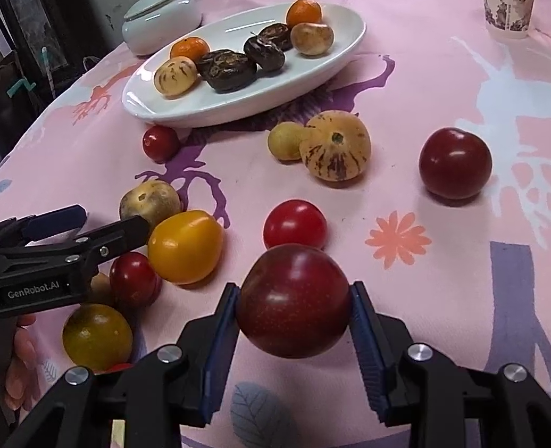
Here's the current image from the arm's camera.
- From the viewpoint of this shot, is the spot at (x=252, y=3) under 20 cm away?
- no
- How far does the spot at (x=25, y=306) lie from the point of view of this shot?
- Estimated at 11.5 cm.
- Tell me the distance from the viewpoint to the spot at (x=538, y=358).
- About 10.0 cm from the camera.
